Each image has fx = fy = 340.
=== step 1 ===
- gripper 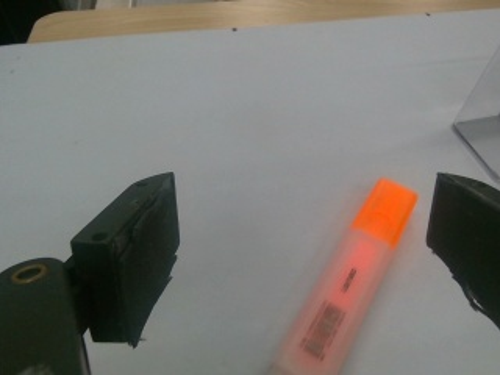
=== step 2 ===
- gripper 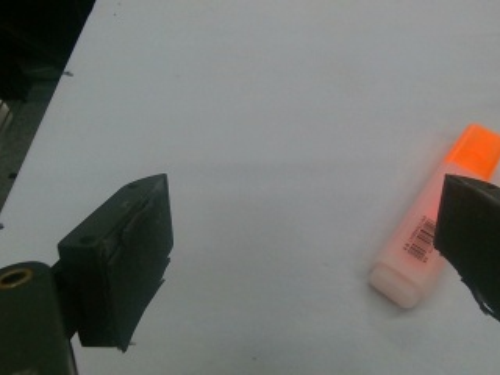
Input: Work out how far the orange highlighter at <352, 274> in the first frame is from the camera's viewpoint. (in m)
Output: 0.153 meters
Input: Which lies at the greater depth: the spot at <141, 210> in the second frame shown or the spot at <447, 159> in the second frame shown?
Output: the spot at <447, 159> in the second frame shown
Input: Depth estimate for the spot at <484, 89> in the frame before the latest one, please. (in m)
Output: 0.210 meters
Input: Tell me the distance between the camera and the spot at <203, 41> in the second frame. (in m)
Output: 0.270 meters
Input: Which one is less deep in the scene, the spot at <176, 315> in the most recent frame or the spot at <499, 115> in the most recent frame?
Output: the spot at <176, 315> in the most recent frame
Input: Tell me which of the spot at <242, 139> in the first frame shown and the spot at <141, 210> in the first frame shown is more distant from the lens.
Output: the spot at <242, 139> in the first frame shown
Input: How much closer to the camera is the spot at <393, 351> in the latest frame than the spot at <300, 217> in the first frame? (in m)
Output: 0.055 meters
